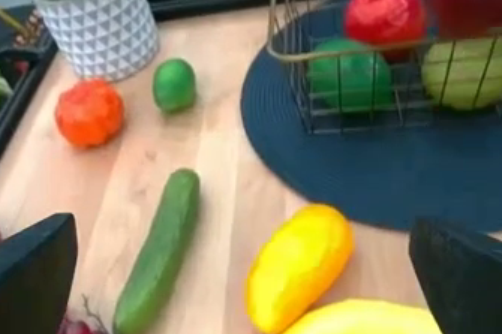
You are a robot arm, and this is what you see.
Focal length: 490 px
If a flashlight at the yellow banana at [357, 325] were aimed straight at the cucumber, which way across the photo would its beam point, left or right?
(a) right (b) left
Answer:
(b) left
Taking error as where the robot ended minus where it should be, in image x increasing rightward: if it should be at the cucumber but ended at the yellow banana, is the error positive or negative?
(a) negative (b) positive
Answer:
(b) positive
